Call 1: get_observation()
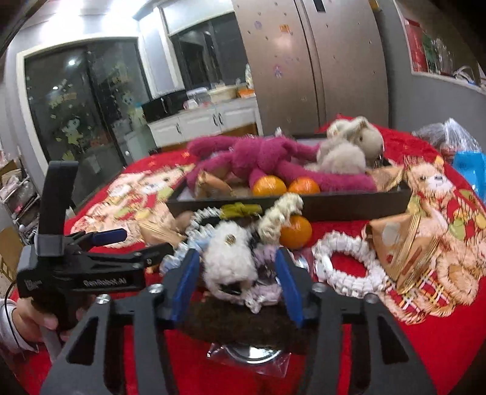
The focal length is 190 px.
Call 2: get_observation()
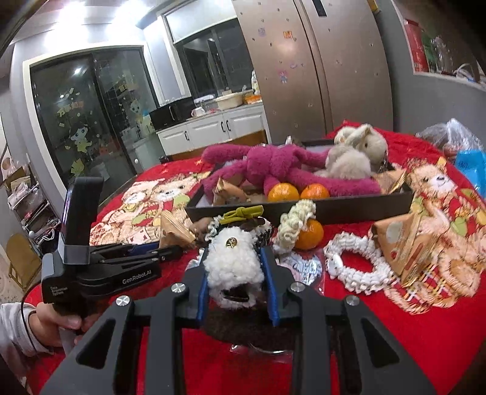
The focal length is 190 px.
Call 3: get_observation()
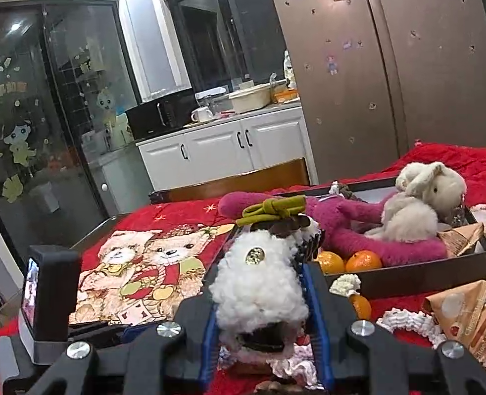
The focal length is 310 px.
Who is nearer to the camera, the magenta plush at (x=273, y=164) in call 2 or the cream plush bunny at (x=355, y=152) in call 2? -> The cream plush bunny.
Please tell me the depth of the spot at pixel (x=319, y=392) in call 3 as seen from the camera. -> 0.17 m.
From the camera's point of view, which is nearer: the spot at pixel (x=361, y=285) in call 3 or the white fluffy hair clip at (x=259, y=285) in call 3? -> The white fluffy hair clip at (x=259, y=285) in call 3.
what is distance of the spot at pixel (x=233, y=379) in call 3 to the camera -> 0.24 m.
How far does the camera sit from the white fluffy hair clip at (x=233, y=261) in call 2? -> 0.10 m.
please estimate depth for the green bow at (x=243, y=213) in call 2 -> 0.16 m.
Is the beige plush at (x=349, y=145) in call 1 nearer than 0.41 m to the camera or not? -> Yep.
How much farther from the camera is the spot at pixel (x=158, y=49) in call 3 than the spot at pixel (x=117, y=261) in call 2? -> 2.07 m.
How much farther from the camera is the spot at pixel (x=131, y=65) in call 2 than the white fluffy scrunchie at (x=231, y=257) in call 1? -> 1.46 m.
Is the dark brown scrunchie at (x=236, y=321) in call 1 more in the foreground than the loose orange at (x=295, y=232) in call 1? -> Yep.
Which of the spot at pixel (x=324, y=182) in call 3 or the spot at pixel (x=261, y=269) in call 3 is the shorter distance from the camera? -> The spot at pixel (x=261, y=269) in call 3.
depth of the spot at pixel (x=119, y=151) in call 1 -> 1.63 m.
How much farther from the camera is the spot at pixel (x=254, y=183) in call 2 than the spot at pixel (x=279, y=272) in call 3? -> 0.18 m.
